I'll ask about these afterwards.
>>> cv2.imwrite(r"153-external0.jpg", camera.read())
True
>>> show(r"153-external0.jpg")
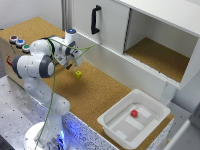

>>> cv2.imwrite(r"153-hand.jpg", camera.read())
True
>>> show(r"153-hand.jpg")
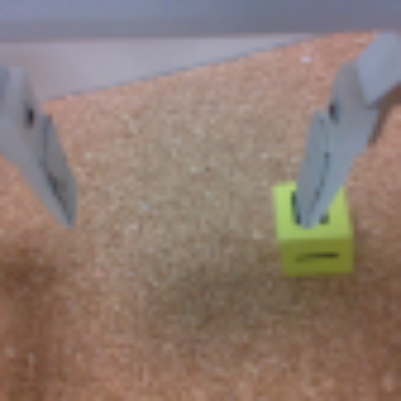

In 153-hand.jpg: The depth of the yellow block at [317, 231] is 229mm.
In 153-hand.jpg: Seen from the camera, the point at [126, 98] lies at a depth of 362mm.
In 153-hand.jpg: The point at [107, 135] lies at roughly 343mm from the camera.
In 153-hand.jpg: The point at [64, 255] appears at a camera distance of 287mm.
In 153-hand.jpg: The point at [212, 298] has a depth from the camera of 257mm.
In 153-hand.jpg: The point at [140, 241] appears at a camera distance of 285mm.
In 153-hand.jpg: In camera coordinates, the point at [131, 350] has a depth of 246mm.
